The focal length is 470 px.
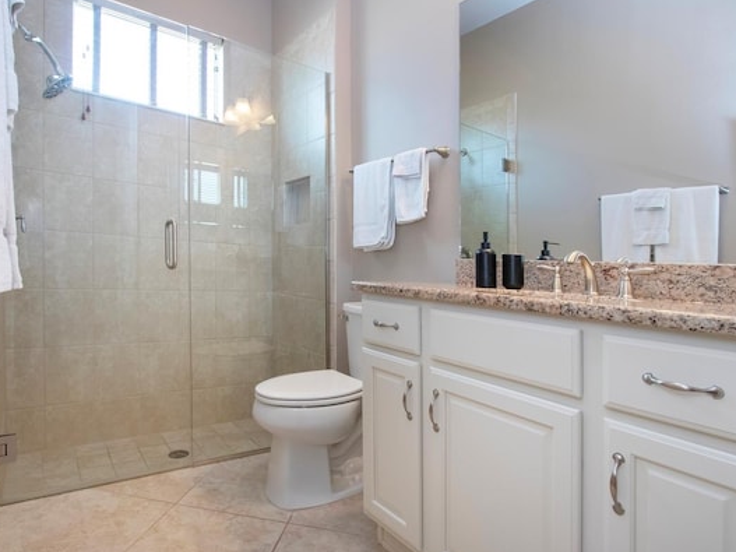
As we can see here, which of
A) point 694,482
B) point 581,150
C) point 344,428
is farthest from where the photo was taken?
point 344,428

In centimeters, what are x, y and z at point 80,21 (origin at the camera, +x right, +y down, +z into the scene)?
(-149, -131, 240)

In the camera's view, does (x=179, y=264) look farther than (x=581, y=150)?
Yes

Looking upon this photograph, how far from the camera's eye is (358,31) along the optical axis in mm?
2437

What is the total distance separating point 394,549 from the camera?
1.45 meters

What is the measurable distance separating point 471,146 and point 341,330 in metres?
1.13

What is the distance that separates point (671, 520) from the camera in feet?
2.56

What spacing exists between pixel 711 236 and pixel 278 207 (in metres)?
2.12

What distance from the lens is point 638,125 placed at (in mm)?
1310

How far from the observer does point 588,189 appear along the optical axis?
56.5 inches

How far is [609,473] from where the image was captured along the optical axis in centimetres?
87

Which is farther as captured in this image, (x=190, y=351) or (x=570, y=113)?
(x=190, y=351)

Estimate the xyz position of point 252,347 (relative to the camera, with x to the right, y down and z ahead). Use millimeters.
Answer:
(-687, 422, 2732)

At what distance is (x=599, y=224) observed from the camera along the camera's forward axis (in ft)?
4.56

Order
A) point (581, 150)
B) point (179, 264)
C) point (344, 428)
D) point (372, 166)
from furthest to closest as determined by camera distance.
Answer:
1. point (179, 264)
2. point (372, 166)
3. point (344, 428)
4. point (581, 150)

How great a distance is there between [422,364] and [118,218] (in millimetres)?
1967

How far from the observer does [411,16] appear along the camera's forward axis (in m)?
2.11

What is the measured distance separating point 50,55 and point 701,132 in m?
2.52

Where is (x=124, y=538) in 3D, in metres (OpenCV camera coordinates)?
(-0.84, 0.90, 1.57)

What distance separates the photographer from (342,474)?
1954 millimetres

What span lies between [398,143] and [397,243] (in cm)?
47

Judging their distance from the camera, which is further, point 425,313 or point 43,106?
point 43,106

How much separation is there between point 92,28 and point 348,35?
4.43 ft
